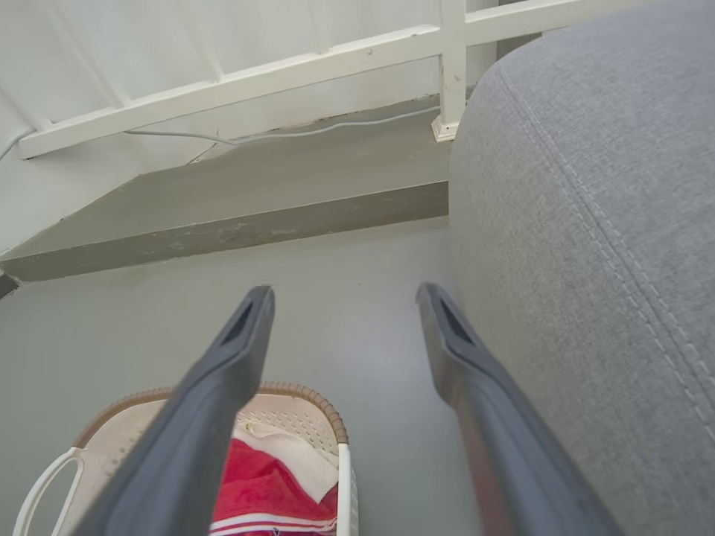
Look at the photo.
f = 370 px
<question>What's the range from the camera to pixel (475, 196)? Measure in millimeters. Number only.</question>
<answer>283</answer>
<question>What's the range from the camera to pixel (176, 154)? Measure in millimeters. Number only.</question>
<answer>848</answer>
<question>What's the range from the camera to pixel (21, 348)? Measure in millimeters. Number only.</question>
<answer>627</answer>
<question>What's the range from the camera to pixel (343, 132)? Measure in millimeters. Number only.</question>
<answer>764</answer>
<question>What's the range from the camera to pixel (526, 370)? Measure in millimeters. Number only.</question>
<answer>197</answer>
